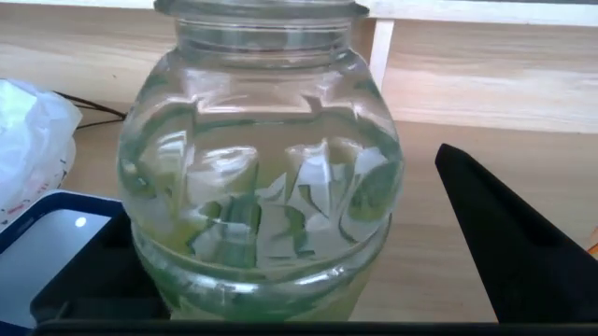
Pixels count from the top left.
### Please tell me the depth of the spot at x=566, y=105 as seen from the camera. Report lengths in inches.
16.3in

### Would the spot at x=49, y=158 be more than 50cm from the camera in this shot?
No

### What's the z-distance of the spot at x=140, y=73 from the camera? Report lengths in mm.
475mm

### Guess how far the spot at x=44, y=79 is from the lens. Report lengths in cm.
50.0cm

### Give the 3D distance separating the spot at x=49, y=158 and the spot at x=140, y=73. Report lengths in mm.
235mm

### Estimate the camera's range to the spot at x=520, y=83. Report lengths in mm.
406mm

